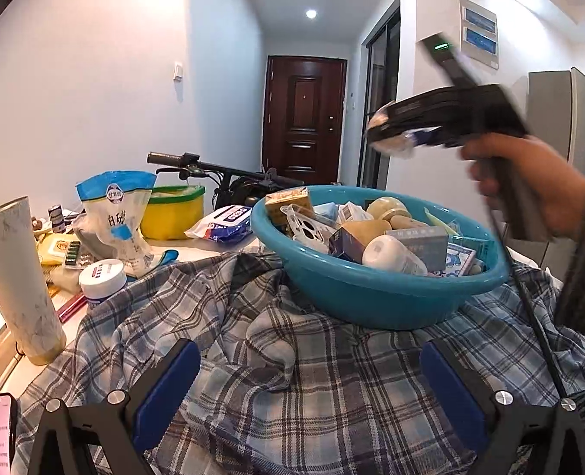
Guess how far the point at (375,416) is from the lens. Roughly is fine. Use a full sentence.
The depth of the point at (375,416) is 16 cm.
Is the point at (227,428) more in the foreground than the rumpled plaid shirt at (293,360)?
Yes.
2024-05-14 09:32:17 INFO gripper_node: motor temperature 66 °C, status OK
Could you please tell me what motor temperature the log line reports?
66 °C
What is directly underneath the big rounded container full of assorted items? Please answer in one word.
Fabric
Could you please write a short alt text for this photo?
A teal basin filled with assorted items sits on rumpled dark plaid fabric in a white-walled room with a dark door.
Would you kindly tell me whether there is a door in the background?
Yes, there is a dark brown door in the background.
